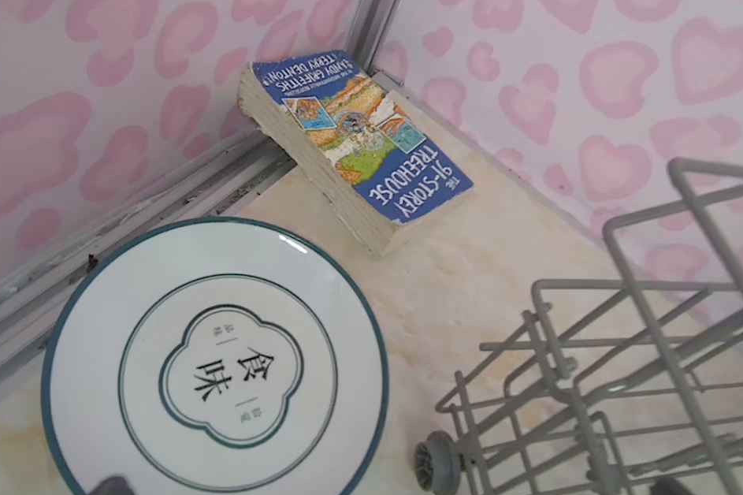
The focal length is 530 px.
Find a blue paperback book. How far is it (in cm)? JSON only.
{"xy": [381, 152], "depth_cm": 47.9}
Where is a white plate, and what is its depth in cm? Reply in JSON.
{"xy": [213, 372], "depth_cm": 33.7}
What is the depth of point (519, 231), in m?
0.523
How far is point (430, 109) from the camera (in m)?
0.629
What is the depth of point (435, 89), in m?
0.613
